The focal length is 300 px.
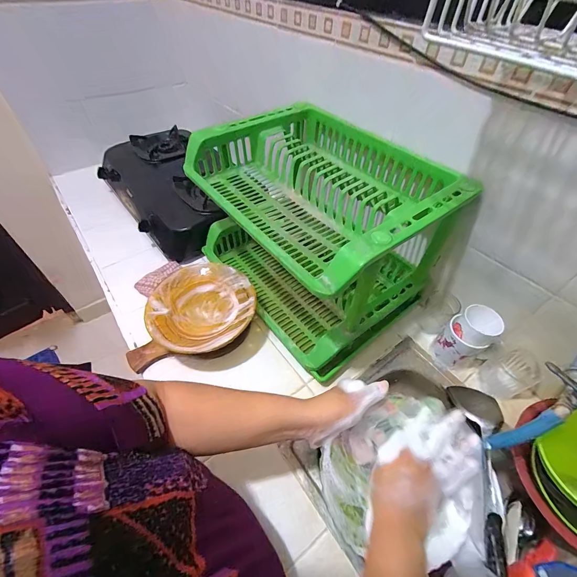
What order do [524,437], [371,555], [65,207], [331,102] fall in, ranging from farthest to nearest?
[331,102] > [65,207] > [524,437] > [371,555]

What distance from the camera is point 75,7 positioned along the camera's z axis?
834mm

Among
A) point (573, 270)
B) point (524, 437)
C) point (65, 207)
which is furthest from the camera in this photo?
point (65, 207)

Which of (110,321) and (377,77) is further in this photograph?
(110,321)

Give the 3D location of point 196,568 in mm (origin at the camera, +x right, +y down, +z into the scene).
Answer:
(-81, 247, 260)

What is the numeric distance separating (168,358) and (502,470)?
739mm

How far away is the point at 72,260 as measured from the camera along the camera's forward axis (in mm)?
1421

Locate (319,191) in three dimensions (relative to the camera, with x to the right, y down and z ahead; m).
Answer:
(0.064, -0.202, 0.614)

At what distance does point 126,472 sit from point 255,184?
56.9 cm

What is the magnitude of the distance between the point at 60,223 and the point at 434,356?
1.48 m

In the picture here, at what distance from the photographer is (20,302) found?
1549 millimetres

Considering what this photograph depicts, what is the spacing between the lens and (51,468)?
0.20 meters

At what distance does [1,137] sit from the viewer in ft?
3.14

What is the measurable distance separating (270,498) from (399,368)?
36.9 cm

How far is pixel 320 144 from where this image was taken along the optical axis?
77.0cm

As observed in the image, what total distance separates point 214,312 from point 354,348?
1.037ft

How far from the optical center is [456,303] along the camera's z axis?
66.9 cm

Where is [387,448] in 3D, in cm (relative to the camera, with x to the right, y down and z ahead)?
(13.4, 21.7, 40.0)

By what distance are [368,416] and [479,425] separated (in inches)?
10.93

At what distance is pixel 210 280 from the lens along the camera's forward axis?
0.68m

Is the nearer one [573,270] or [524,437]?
[524,437]

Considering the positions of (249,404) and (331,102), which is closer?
(249,404)

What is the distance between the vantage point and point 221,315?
2.100ft
